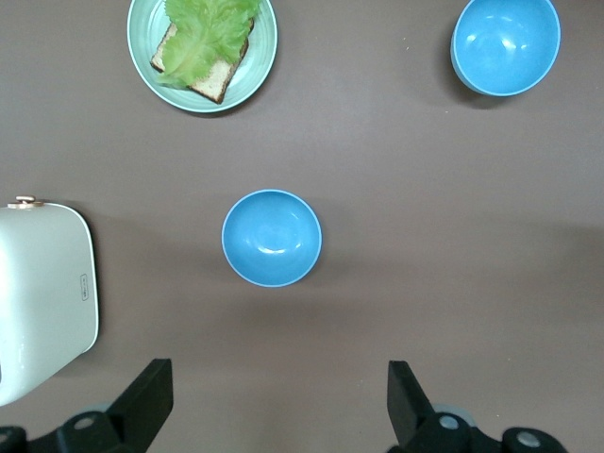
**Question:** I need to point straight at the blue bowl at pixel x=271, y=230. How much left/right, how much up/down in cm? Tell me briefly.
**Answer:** Approximately 3.9 centimetres to the left and 2.9 centimetres up.

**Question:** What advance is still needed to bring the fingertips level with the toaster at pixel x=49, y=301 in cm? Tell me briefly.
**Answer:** Still 27.5 centimetres.

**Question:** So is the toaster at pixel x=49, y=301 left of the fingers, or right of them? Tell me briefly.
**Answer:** Left.

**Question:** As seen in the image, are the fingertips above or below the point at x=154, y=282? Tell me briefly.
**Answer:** In the image, the fingertips are below the point at x=154, y=282.

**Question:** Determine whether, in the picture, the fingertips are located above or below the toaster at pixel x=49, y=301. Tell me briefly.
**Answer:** The fingertips appear below the toaster at pixel x=49, y=301 in the picture.

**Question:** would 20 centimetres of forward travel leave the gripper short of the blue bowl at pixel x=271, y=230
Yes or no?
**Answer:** Yes

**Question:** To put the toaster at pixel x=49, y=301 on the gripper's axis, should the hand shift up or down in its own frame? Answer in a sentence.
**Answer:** To aim directly at the toaster at pixel x=49, y=301, the end effector must shift, in its own frame, down.

